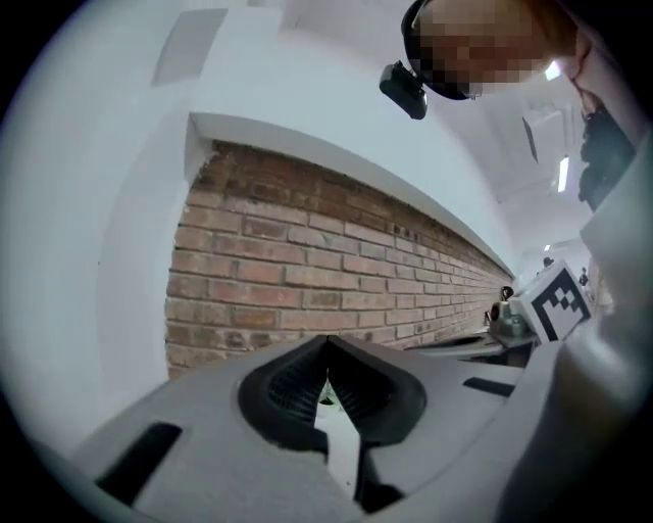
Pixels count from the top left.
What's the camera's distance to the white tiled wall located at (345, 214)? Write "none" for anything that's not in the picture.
none
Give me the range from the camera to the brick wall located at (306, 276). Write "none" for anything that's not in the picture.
Roughly 42.1 cm.
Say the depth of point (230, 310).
Roughly 32.8 cm.
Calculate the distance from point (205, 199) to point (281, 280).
Roughly 30.5 cm.
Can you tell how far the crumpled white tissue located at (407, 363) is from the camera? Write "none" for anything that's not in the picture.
none
